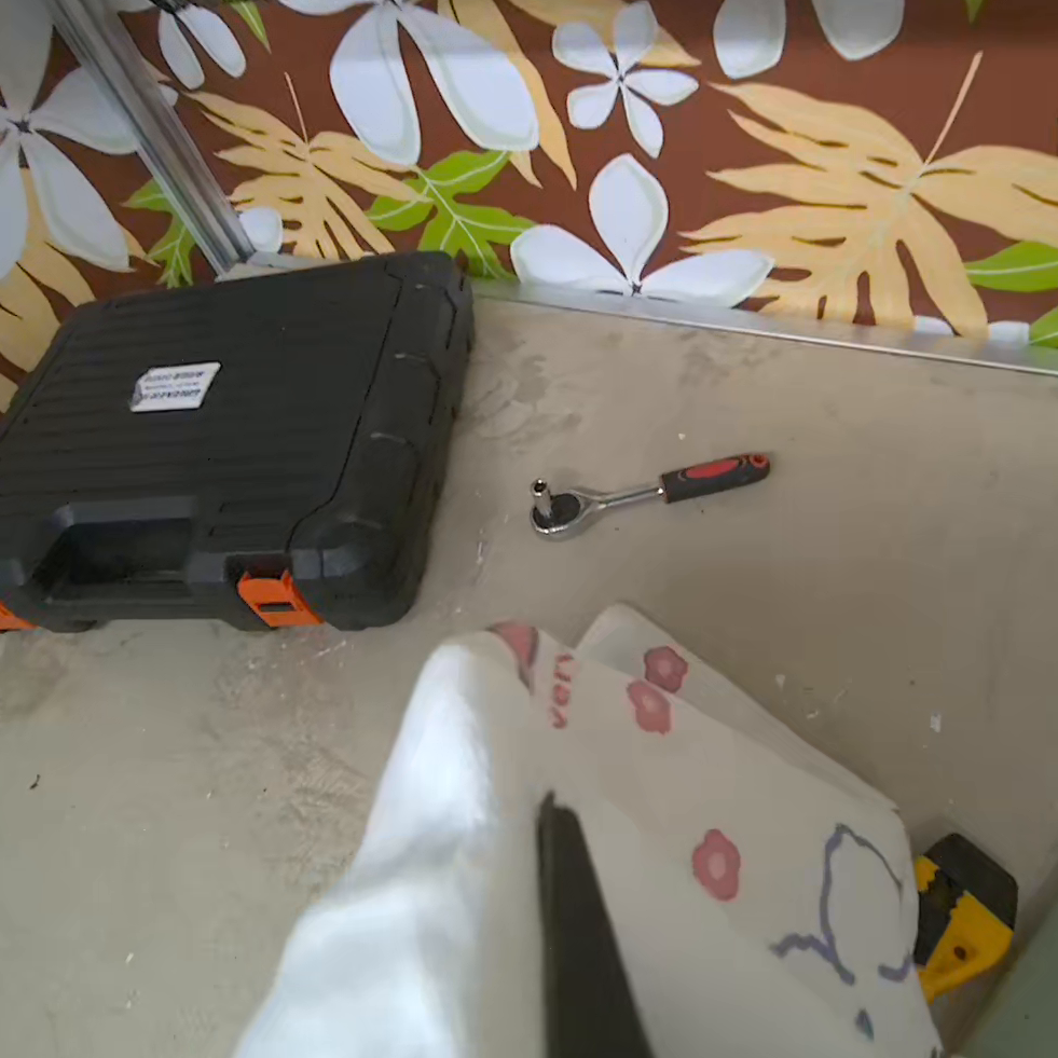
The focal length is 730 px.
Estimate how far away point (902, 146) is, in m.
0.434
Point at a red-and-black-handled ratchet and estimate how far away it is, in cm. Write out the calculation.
Position in the image: (561, 514)
Edge pixels: (531, 511), (749, 484)
Size in pixels = sqrt((749 - 531)^2 + (511 - 484)^2) = 220 px
True size ≈ 13.4 cm
Depth = focal length * true size / size in pixels = 730 * 13.4 / 220 = 44.5 cm
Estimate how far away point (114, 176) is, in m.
0.701
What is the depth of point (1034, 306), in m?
0.468
